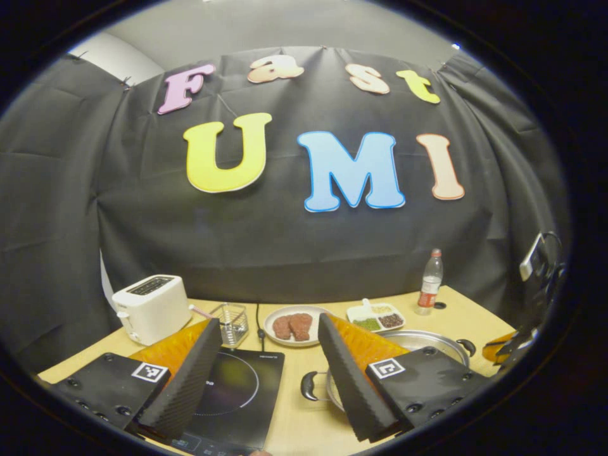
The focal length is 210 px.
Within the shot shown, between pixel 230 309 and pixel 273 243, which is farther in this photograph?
pixel 273 243

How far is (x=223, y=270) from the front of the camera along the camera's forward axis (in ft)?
2.268

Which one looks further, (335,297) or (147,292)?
(335,297)

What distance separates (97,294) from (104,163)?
2.427 ft

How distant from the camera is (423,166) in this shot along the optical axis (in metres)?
0.707

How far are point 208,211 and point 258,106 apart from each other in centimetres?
52.2

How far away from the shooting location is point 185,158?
2.121ft

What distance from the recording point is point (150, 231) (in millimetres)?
644

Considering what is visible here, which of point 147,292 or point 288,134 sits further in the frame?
point 288,134

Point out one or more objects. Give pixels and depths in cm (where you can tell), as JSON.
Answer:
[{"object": "wire basket", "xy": [233, 315]}, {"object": "cooktop", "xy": [238, 396]}, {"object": "white toaster", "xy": [149, 307], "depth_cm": 35.8}, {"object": "pot", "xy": [422, 341]}]

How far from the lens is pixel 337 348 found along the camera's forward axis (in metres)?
0.099

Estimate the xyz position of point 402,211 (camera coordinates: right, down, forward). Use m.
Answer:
(0.377, -0.071, 0.704)

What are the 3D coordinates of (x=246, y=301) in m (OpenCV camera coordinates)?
(-0.212, 0.324, 0.707)

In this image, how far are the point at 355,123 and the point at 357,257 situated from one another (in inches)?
22.91

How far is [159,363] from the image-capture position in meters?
0.060

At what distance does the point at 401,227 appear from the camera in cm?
70.5

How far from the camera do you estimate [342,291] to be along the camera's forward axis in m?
0.708

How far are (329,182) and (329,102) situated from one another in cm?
39.9
